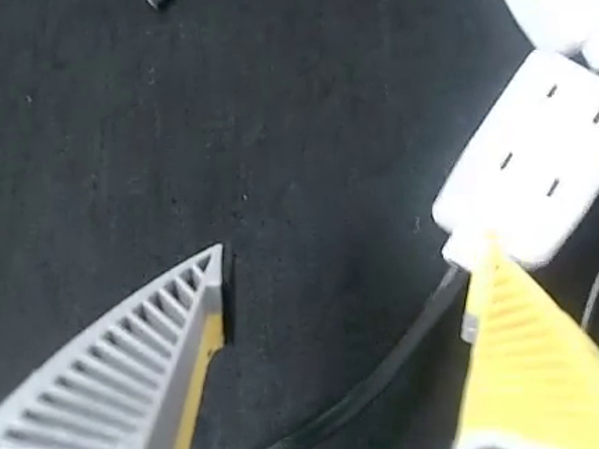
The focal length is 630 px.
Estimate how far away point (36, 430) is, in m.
0.083
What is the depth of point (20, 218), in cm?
18.4
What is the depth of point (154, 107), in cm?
18.9
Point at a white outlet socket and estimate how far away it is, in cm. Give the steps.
Position in the image: (541, 166)
Endpoints: (467, 270), (594, 73)
Size in pixels = sqrt((594 - 467)^2 + (270 - 73)^2) = 234 px
Real size ≈ 5.8 cm
Depth = focal length * real size / size in pixels = 630 * 5.8 / 234 = 15.6 cm
